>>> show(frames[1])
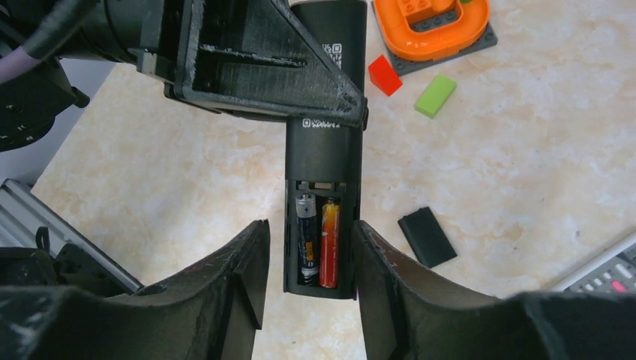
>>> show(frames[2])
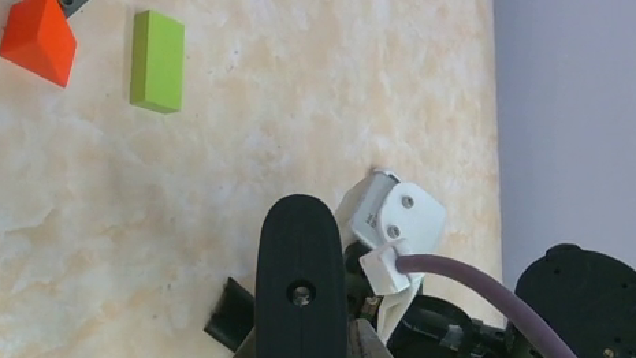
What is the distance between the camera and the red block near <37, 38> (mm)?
253 mm
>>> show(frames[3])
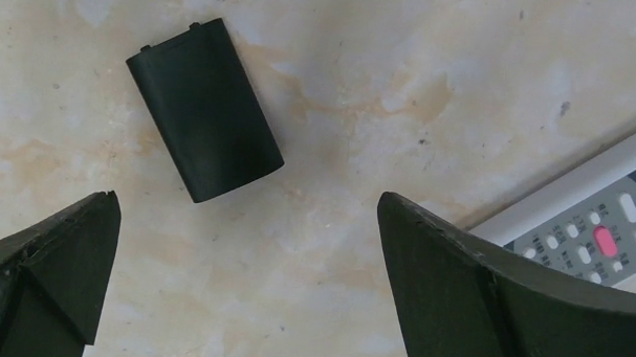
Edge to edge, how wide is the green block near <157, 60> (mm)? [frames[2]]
29 mm
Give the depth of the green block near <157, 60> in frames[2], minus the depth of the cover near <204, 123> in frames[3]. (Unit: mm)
151 mm
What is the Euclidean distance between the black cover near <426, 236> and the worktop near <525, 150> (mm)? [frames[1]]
148 mm
